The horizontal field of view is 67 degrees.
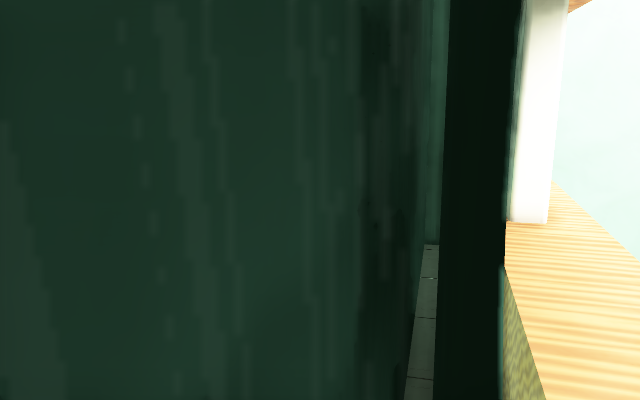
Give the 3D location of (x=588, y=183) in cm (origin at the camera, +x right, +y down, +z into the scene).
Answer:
(153.0, -9.4, 273.9)

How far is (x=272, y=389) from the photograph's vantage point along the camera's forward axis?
0.303 m

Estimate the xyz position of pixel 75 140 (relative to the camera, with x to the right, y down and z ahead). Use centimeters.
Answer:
(-6.7, -1.6, 13.1)

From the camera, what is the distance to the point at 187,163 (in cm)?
19.0

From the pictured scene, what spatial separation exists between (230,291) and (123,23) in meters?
0.132

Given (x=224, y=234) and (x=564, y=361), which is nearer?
(x=224, y=234)

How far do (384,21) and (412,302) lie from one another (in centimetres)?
150.5

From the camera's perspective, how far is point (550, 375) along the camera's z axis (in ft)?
1.266

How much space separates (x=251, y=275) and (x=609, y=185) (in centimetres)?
297.3

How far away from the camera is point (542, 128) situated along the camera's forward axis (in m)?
0.759

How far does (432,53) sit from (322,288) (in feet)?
9.570

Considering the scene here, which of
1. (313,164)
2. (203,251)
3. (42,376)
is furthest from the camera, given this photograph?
(313,164)

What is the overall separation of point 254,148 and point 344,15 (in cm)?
26.1

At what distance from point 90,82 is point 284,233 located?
189mm

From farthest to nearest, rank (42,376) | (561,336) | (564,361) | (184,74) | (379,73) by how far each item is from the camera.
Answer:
(379,73) → (561,336) → (564,361) → (184,74) → (42,376)

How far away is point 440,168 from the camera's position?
3.220 metres

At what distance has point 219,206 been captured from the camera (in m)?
0.219

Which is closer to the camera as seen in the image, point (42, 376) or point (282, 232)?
point (42, 376)

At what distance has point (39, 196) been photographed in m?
0.120

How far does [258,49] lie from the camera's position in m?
0.256

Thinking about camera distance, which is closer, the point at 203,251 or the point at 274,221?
the point at 203,251

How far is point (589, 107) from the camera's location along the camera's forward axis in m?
2.648

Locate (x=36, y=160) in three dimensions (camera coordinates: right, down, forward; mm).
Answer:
(-70, -10, 119)
